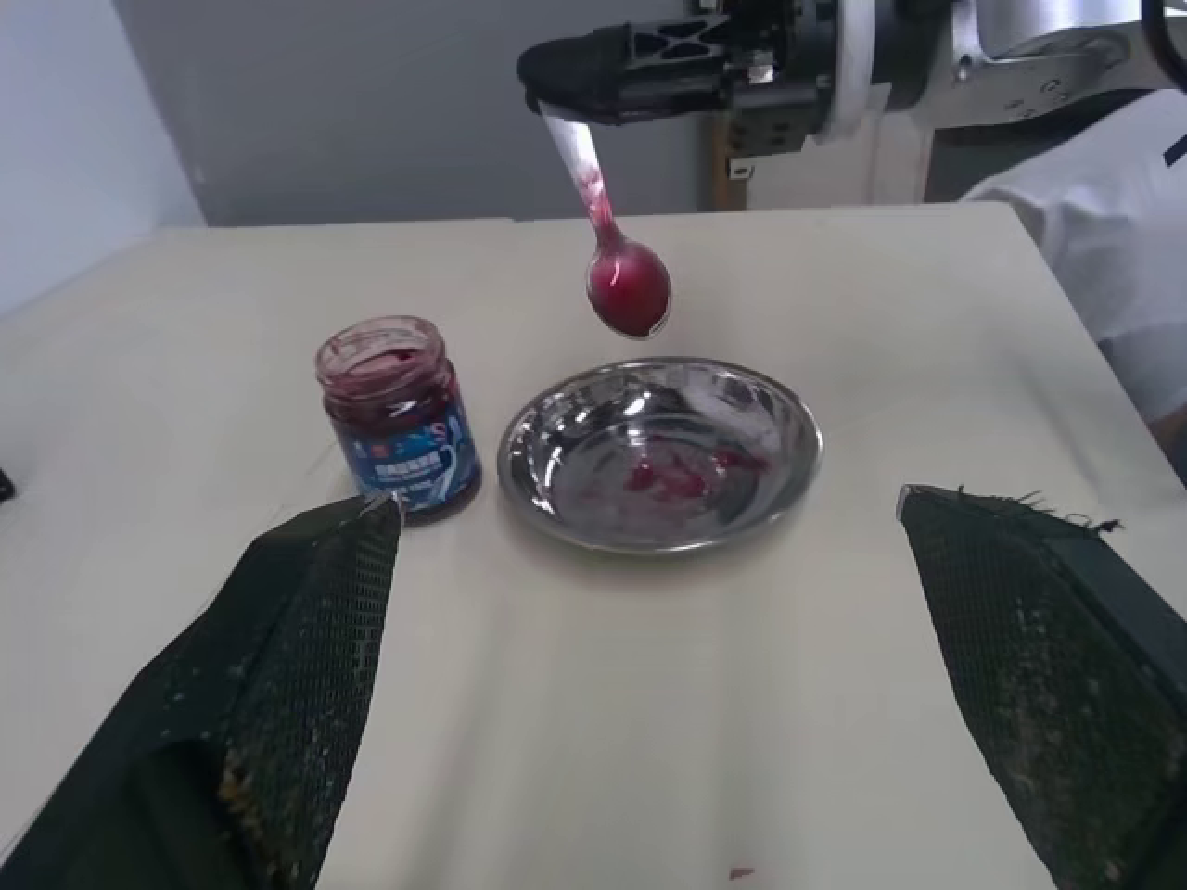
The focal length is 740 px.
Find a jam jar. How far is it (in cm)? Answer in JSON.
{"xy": [384, 369], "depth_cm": 29.1}
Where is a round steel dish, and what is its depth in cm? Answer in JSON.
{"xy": [650, 455], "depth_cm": 34.2}
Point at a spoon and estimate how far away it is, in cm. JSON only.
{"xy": [640, 310], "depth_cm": 31.1}
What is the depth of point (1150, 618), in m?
0.062
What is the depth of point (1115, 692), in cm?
6.1
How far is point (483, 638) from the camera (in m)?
0.277
